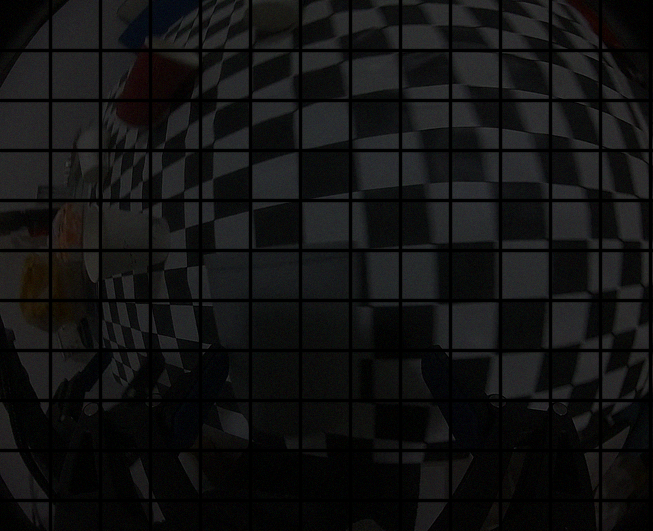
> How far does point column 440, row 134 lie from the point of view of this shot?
128mm
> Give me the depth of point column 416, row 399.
155mm
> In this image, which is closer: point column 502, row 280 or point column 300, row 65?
point column 502, row 280
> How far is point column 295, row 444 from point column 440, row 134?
273mm
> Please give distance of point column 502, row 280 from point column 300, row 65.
216mm
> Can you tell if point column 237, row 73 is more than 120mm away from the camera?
yes
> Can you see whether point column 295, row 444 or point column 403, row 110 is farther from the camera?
point column 295, row 444
